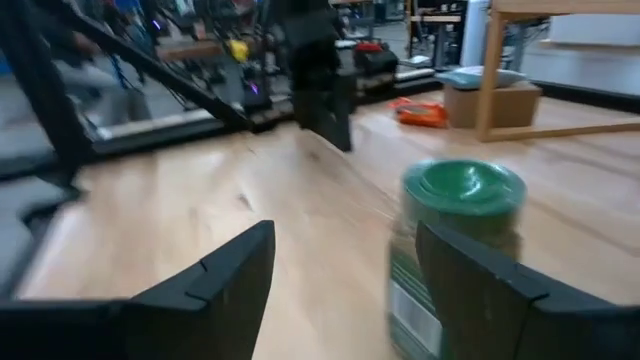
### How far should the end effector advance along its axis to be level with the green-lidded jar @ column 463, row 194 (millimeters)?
29 mm

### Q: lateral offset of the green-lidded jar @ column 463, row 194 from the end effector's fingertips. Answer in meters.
Right: 0.050 m

